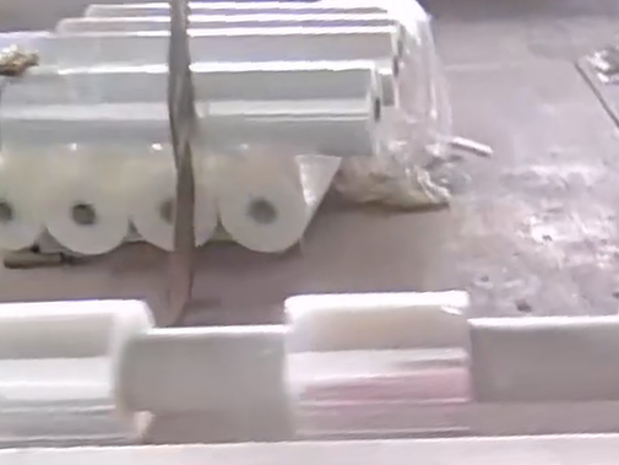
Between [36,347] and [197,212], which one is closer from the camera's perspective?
[36,347]

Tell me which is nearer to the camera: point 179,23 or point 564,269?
point 179,23

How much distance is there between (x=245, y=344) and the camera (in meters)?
0.425

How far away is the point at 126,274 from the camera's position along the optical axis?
279.2 cm

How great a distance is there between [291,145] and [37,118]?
0.782m

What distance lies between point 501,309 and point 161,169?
3.722ft

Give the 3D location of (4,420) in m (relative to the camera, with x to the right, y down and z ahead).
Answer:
(-0.137, 0.085, 0.401)

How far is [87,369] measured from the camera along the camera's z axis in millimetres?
405

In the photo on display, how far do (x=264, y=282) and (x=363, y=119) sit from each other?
685 mm

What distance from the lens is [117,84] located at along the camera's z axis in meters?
2.761

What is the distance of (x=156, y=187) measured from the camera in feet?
8.857

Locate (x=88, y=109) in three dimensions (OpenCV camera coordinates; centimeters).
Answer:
(-66.7, -37.3, 265.9)

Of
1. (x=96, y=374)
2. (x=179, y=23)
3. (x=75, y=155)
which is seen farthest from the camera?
(x=75, y=155)

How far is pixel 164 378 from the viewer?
42.1 cm

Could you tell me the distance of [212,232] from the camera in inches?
105.09

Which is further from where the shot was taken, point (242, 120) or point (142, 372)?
point (242, 120)

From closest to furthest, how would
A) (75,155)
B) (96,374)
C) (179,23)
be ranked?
(96,374) → (179,23) → (75,155)

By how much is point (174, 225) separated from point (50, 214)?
1.473 ft

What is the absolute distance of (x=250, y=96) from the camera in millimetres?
2590

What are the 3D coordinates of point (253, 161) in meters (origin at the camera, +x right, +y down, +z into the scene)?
(-0.171, -0.218, 2.646)

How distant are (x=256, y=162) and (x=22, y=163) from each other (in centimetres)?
74.8

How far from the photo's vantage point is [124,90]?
9.057 feet

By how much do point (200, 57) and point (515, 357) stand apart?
2.532 meters
